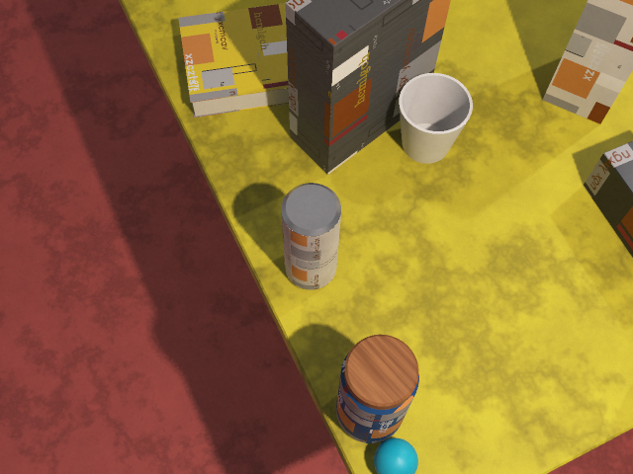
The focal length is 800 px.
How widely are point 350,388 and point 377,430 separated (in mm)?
81

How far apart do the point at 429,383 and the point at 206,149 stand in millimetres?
349

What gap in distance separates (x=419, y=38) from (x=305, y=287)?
27.0 centimetres

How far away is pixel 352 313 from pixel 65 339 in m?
0.921

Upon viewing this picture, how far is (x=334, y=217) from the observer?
69.2 cm

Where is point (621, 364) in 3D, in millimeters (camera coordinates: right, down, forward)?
(297, 125, 775)

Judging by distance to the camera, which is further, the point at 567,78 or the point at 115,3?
the point at 115,3

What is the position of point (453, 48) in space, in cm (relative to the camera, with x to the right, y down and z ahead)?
(16.2, -22.3, 94.0)

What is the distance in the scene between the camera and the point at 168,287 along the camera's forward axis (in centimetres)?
159.2

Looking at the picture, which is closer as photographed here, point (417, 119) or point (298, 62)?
point (298, 62)

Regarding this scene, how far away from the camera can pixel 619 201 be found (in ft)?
2.650

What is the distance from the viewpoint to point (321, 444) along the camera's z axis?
1462 millimetres

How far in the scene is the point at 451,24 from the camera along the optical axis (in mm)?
956

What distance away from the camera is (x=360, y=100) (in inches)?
30.81

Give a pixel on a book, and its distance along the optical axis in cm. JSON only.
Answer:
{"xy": [235, 59], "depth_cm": 89.2}

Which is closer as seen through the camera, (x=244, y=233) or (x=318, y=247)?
(x=318, y=247)

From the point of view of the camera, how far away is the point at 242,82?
2.882 feet

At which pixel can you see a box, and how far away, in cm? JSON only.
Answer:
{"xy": [354, 68], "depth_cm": 72.4}

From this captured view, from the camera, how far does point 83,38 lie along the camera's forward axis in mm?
1860
